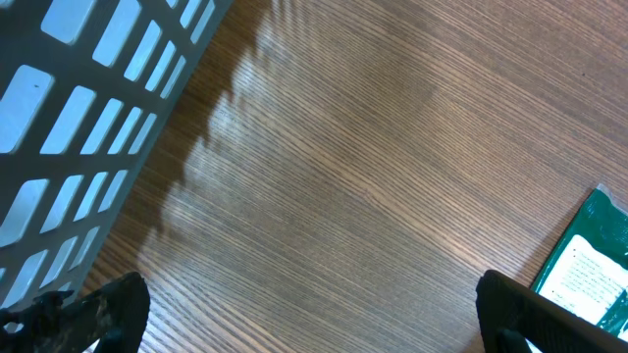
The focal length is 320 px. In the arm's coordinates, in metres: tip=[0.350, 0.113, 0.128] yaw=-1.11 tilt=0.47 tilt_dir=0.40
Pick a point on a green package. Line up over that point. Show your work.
Green package: at (581, 280)
Spot straight below the gripper: (307, 224)
Offset right in the picture ≈ 0.217 m
Offset up in the picture ≈ -0.043 m
Picture right, in the arm's axes = (cos(yaw), sin(yaw)) = (cos(-1.11), sin(-1.11)) = (0.445, -0.896)
Picture up, in the arm's axes = (-sin(yaw), cos(yaw)) = (0.896, 0.445)
Move = offset right × picture right + offset up × picture up = 0.217 × (0.445, -0.896) + (-0.043) × (0.896, 0.445) = (0.058, -0.214) m
Target = tip + move = (0.350, 0.113) + (0.058, -0.214) = (0.408, -0.101) m
Length of the move = √(0.058² + (-0.214)²) = 0.222 m
Lined up to begin with (within 0.02 m)? 0.222 ≥ 0.02, so no
